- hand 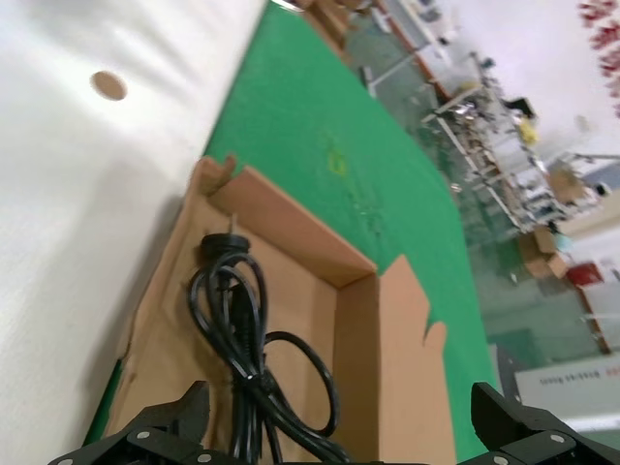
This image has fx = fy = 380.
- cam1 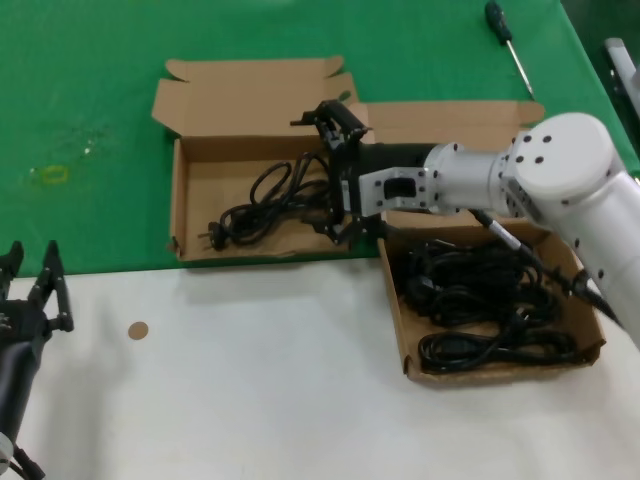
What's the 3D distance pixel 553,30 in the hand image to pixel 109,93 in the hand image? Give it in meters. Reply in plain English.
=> Close to 5.13 m.
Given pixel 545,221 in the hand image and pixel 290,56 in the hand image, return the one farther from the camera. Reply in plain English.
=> Pixel 545,221 in the hand image is further.
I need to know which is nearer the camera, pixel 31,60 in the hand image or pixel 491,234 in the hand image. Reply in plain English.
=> Pixel 31,60 in the hand image.
